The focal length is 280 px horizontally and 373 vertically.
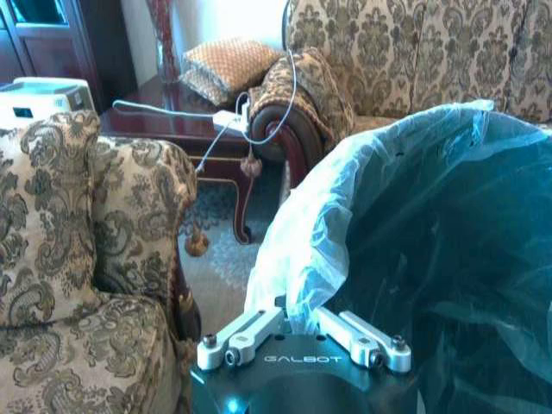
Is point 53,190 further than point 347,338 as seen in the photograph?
Yes

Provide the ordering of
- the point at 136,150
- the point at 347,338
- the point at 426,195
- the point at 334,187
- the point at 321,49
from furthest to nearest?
the point at 321,49
the point at 136,150
the point at 426,195
the point at 334,187
the point at 347,338

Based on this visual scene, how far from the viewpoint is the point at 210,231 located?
1674 millimetres

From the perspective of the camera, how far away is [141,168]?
2.618ft

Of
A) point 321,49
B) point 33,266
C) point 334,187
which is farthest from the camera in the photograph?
point 321,49

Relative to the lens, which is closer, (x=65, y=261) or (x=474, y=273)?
(x=474, y=273)

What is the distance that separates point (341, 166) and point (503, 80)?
191.4 cm

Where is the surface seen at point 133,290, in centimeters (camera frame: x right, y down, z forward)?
(-41.8, 17.2, 80.6)

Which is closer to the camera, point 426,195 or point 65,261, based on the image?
point 426,195

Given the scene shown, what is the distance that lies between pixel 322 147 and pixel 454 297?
1.033 meters

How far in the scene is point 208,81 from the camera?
1557 millimetres

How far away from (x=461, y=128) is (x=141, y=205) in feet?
2.523

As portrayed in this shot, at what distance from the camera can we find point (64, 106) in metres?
1.442

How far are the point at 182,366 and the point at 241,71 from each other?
44.09 inches

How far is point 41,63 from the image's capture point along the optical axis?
67.43 inches

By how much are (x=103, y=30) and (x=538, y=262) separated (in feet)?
7.215

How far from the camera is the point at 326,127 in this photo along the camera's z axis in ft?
4.059

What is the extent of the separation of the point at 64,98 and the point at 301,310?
5.785 ft

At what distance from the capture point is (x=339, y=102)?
131.8 cm

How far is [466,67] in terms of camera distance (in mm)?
1561

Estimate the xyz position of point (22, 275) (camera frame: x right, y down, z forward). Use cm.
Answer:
(-61.6, 11.7, 67.5)

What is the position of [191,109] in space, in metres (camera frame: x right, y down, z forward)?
(-0.479, -0.419, 1.536)

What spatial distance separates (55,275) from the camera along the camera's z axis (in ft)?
2.255
